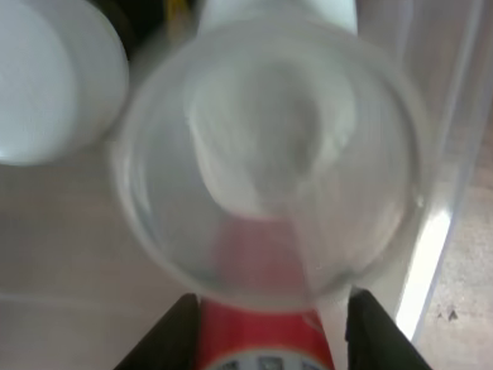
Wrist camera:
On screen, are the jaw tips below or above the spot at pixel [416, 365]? above
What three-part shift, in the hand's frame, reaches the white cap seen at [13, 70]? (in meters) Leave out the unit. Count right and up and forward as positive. [-0.039, 0.058, -0.007]
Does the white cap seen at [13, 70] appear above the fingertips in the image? yes
